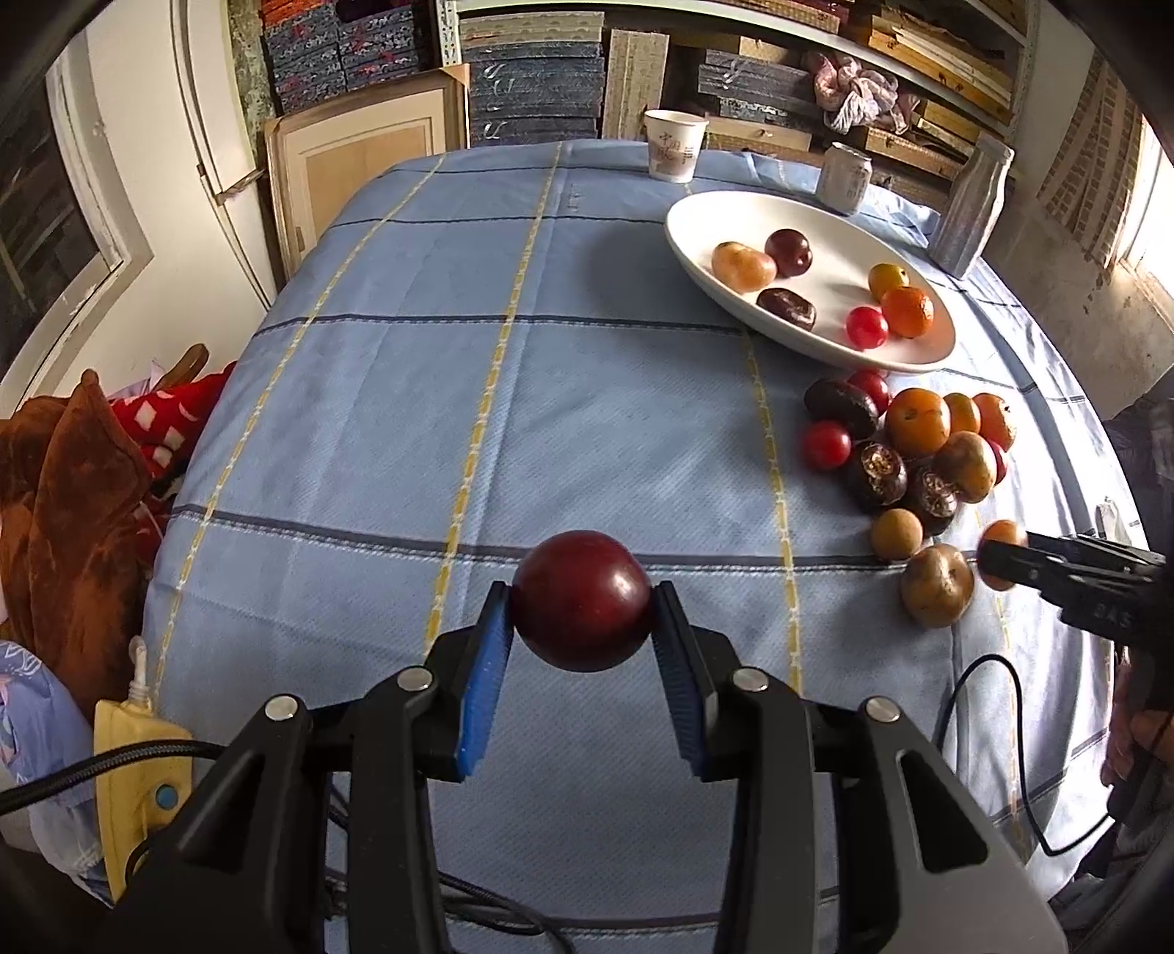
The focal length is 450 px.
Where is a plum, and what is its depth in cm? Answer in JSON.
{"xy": [584, 599], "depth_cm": 10.7}
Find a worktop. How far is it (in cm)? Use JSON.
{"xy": [514, 368], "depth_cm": 26.0}
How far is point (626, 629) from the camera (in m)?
0.109
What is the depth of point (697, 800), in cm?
14.2
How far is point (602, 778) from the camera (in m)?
0.148
